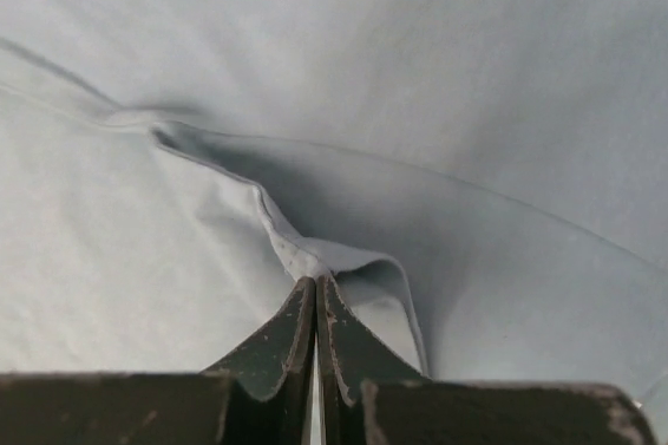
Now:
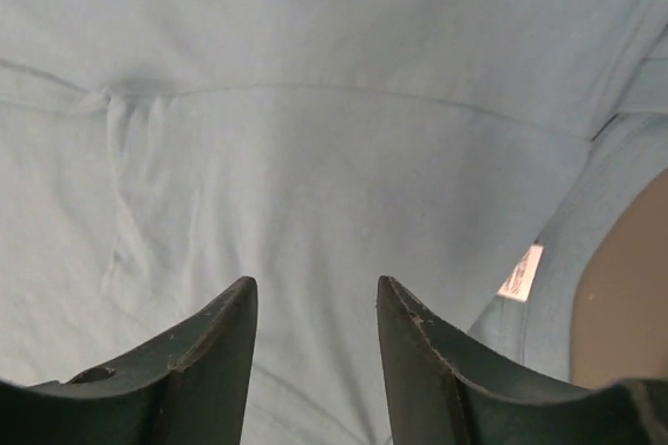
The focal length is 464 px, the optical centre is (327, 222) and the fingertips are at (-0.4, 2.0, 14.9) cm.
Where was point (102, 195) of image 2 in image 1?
[122, 223]
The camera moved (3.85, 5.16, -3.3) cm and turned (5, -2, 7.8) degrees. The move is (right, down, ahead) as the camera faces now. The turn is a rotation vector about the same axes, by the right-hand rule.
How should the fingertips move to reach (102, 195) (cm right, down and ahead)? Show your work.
Same point in image 1: (122, 223)
Lens distortion: small
With the camera's turn undone = (122, 223) rotated by (-5, 2, -7.8) degrees = (145, 290)
Parallax in y = 290 − 195 = 95 px
Pixels from centre = 290 − 222 = 68 px
Depth = (focal length × move down − pixels from centre × move ahead) / parallax = (464 × 5.16 − 68 × (-3.3)) / 95 = (2394.24 − (-224.4)) / 95 = 2618.64 / 95 = 27.6 cm
Right of the camera ≈ -13.5 cm
Down from the camera ≈ -1.6 cm
Offset = (right, down, depth) − fingertips = (-13.5, -1.6, 27.6) − (-0.4, 2.0, 14.9) = (-13.1, -3.6, 12.7) cm
Between the fingers? no
